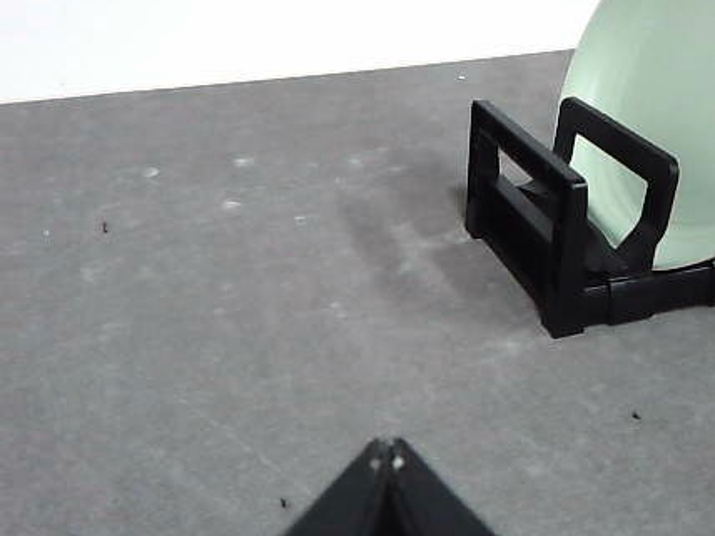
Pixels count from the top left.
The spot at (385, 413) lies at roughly 31.0 centimeters from the camera.
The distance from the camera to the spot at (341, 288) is 39.7 centimeters.
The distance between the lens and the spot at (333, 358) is 34.5 centimeters.
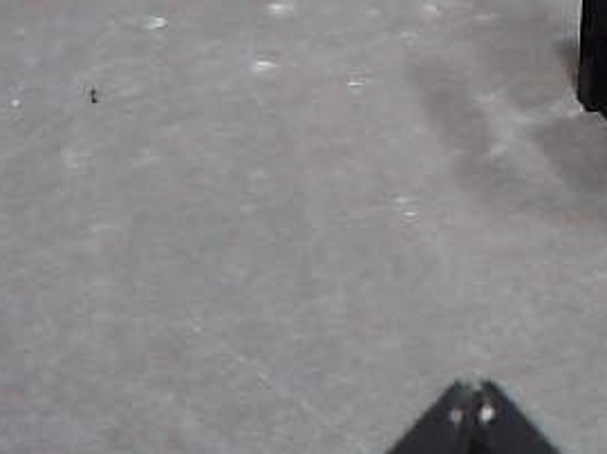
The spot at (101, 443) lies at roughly 29.5 centimeters from the camera.
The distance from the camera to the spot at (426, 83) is 46.1 centimeters.
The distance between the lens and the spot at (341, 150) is 41.7 centimeters.
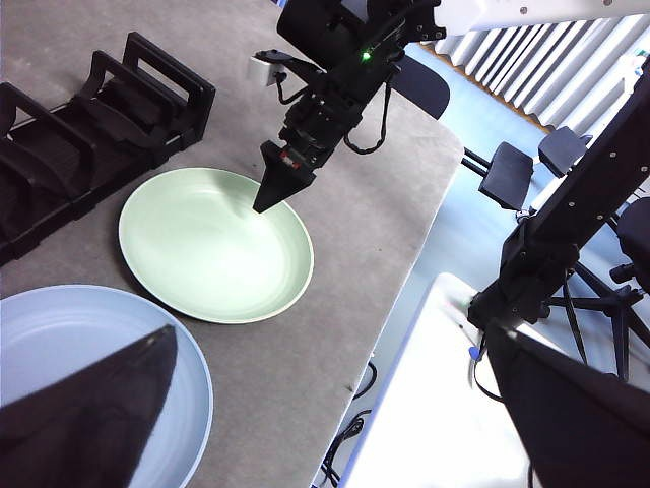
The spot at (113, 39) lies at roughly 63.8 centimeters from the camera.
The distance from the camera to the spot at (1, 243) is 38.2 centimeters.
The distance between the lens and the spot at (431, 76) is 179.6 centimeters.
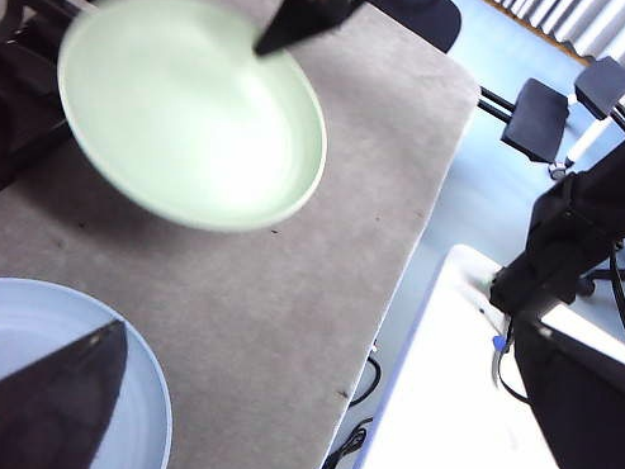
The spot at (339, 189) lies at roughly 60.1 centimeters from the camera.
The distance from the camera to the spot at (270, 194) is 45.2 centimeters.
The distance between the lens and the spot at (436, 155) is 71.4 centimeters.
